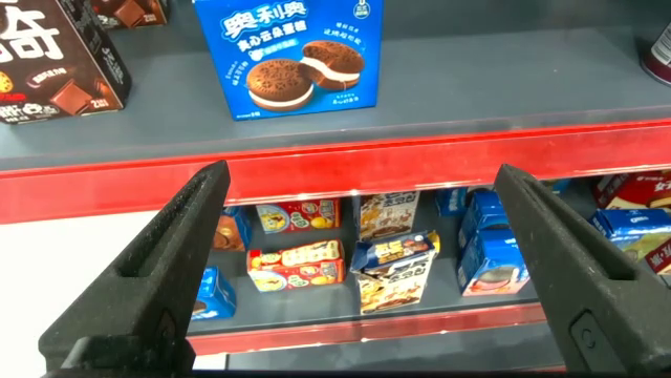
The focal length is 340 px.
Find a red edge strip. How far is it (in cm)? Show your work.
Position in the image: (337, 169)
Opposite edges: (333, 143), (337, 196)
Size in the image = sqrt((337 - 333)**2 + (196 - 143)**2) = 53 px
Actual size ~ 4.0 cm
Depth = focal length * actual size / size in the image = 340 * 4.0 / 53 = 25.7 cm
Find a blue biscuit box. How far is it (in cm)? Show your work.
Position in the image: (295, 47)
Opposite edges: (213, 59), (379, 59)
Size in the image = 379 - 213 = 166 px
Actual size ~ 11.0 cm
Depth = focal length * actual size / size in the image = 340 * 11.0 / 166 = 22.5 cm
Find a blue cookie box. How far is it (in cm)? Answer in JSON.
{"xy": [485, 213], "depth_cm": 53.0}
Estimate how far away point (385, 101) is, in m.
0.27
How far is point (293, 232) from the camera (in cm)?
66.8
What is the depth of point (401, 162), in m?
0.25
